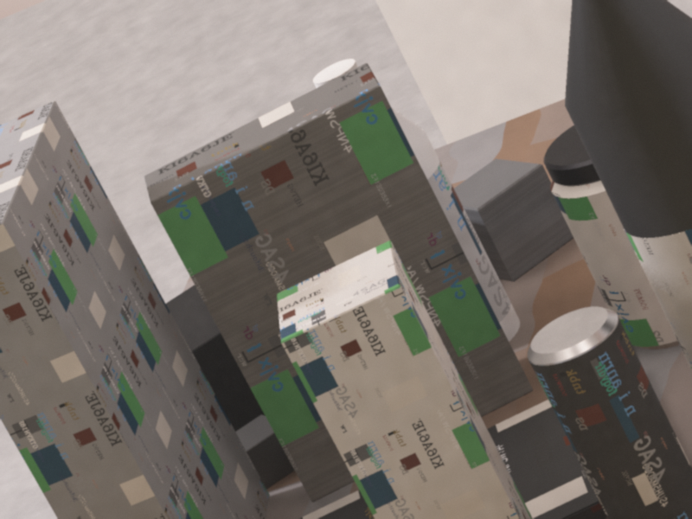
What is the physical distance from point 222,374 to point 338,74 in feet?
0.709

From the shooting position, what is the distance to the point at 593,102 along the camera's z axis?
1621 mm

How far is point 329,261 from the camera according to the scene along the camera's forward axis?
189.4 centimetres

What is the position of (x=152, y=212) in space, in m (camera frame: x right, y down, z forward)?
(-0.319, -0.078, 5.093)

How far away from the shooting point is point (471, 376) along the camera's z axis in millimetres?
1930

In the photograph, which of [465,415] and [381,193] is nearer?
[465,415]

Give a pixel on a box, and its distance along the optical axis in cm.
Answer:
[308,222], 188.5 cm

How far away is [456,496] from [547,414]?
0.239 m

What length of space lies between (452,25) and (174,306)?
1.253 metres

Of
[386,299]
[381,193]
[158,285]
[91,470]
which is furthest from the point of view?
[158,285]

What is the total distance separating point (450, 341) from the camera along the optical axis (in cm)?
192.1

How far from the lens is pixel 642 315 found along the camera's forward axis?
189.1 centimetres

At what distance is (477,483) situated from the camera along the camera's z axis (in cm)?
164.0

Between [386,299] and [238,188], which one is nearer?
[386,299]

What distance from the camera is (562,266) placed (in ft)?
6.880

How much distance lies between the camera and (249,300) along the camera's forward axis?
189.5cm

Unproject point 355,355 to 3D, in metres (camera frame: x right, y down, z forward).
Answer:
(0.005, 0.050, 1.611)

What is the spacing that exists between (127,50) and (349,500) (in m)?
4.255
